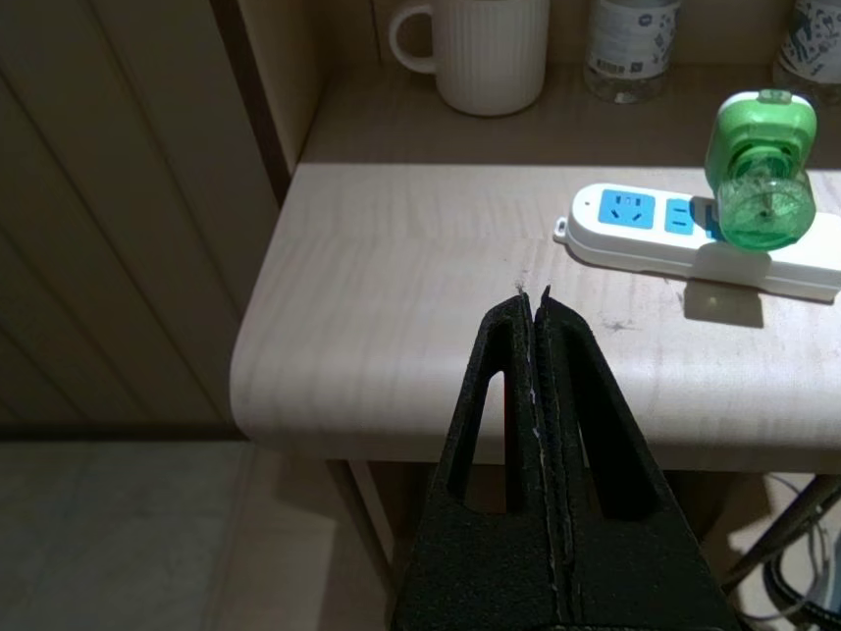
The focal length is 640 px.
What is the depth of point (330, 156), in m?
0.47
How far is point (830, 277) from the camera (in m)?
0.37
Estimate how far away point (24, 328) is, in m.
0.99
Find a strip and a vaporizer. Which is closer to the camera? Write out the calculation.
Strip: pixel (632, 245), depth ≈ 38.9 cm
Vaporizer: pixel (762, 177), depth ≈ 32.6 cm
Comparison: 32.6 < 38.9
Answer: vaporizer
